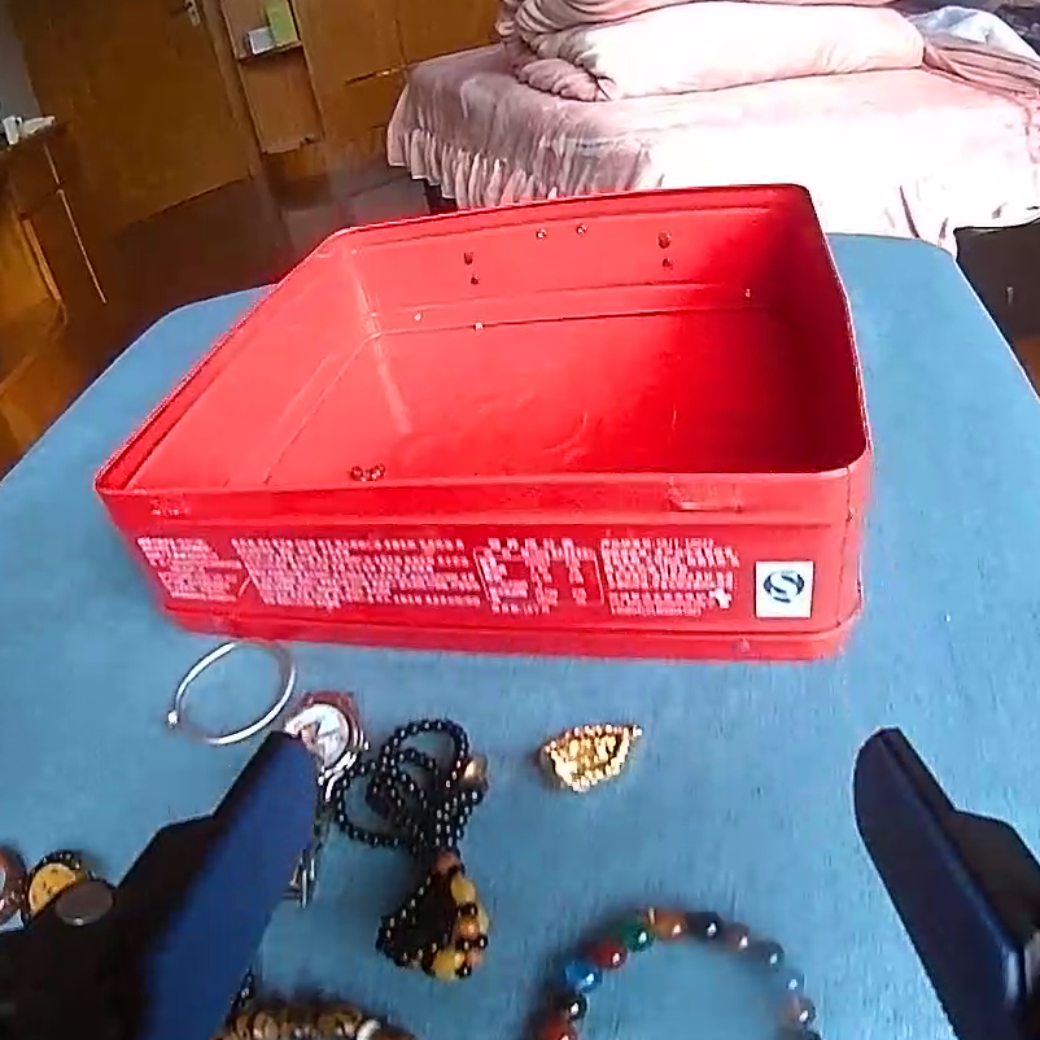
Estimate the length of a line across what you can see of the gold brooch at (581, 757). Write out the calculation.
Physical size ≈ 2.9 cm
Opposite edges: (545, 774), (641, 731)
Size in the image = √((641 - 545)² + (774 - 731)²) = 105 px
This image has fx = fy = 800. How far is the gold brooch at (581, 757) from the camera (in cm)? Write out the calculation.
Distance = focal length · physical size / size in the image = 800 · 2.9 / 105 = 22.1 cm
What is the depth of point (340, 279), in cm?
39.8
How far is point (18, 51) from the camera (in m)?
2.507
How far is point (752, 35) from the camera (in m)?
1.033
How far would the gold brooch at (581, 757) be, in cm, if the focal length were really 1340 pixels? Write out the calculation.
Distance = focal length · physical size / size in the image = 1340 · 2.9 / 105 = 37.0 cm
